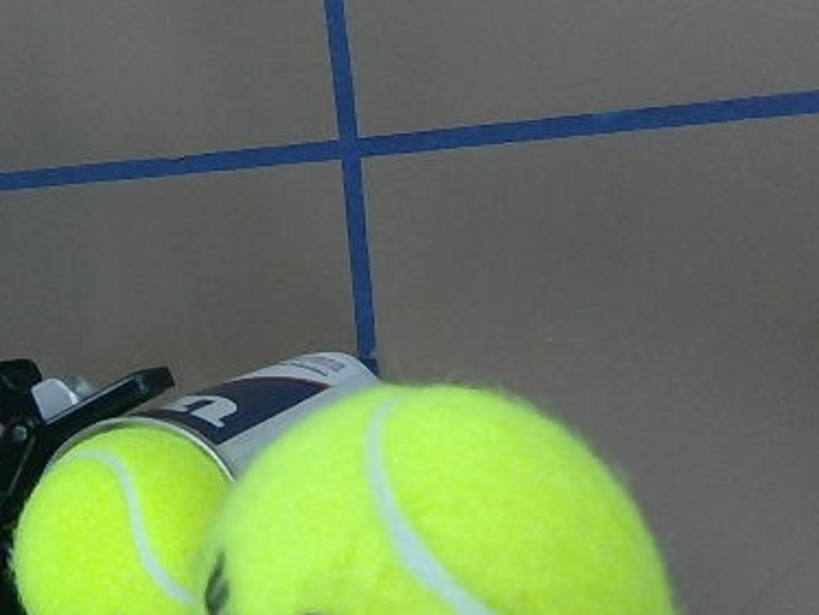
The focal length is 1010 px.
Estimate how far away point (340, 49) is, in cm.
50.8
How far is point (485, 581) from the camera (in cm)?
11.1
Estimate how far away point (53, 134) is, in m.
0.552
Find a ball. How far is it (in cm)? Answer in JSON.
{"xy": [425, 539], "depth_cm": 11.4}
